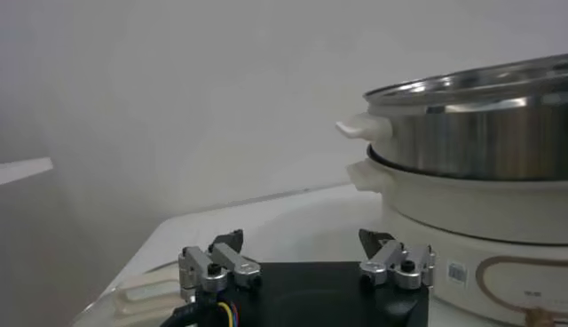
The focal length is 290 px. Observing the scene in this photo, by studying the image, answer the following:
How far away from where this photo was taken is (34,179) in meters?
0.660

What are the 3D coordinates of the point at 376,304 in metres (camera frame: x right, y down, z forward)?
(0.042, 0.064, 0.135)

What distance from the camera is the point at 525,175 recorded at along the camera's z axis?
0.209 meters

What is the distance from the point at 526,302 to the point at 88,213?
0.811m

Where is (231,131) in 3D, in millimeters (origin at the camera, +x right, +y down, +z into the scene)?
(-125, -77, 655)

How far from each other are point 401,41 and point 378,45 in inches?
2.00

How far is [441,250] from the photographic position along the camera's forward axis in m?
0.269

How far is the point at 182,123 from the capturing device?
64.5 cm

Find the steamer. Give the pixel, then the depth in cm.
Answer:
(479, 133), 21.7 cm

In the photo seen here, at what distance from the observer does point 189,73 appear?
0.617 metres

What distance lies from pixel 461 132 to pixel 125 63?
0.634 m

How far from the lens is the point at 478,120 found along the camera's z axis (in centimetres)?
21.5

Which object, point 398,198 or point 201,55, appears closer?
point 398,198

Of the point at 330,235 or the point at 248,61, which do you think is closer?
the point at 330,235

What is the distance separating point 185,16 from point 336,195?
48.6 cm

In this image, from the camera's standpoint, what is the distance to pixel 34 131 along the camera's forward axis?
24.86 inches

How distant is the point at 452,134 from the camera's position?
0.231 metres

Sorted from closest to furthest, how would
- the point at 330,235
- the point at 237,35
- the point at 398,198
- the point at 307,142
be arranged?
the point at 398,198
the point at 330,235
the point at 237,35
the point at 307,142
